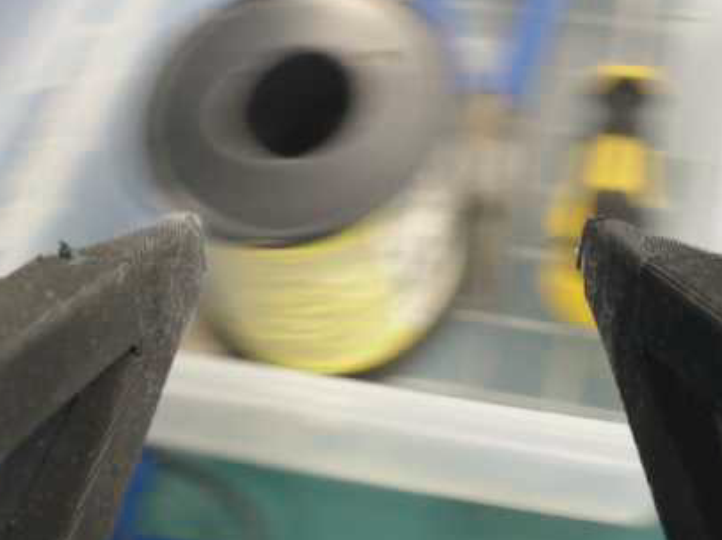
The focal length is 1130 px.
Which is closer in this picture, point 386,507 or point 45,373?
point 45,373

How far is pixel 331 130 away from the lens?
0.28 meters

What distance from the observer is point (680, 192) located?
1.126 ft

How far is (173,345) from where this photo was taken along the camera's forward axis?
0.516 ft

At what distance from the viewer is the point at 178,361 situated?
263 millimetres

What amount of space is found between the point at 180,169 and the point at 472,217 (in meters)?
0.11

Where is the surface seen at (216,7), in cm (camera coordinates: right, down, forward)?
(-3.7, -6.7, 28.6)

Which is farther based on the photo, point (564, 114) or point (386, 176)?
point (564, 114)

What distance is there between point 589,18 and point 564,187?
0.07m

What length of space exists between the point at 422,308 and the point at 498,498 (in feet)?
0.18

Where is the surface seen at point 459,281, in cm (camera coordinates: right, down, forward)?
(2.9, 0.3, 33.4)

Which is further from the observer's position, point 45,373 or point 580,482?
point 580,482

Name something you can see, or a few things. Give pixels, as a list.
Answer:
- yellow wire spool (312, 174)

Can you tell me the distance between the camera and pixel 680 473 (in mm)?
132

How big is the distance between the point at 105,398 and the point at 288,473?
0.620 feet

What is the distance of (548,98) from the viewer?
1.229 feet

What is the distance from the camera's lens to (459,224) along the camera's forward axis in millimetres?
334

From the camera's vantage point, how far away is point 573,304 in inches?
12.44
